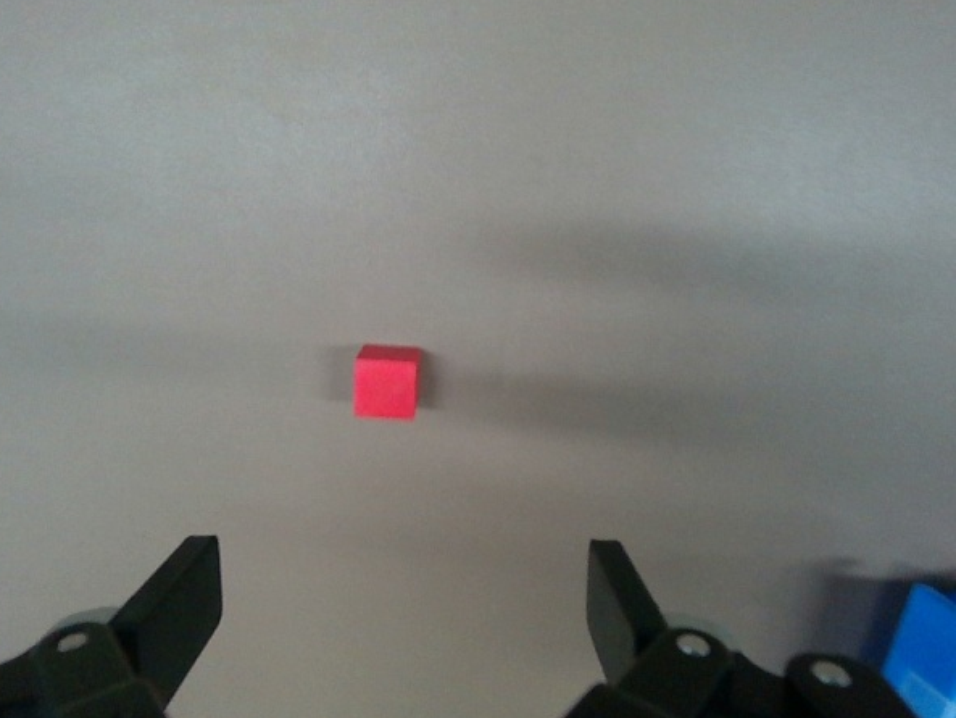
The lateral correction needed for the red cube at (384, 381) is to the left.
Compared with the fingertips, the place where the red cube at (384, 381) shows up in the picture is higher.
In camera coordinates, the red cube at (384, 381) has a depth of 34 cm.
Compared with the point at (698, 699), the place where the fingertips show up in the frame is higher.
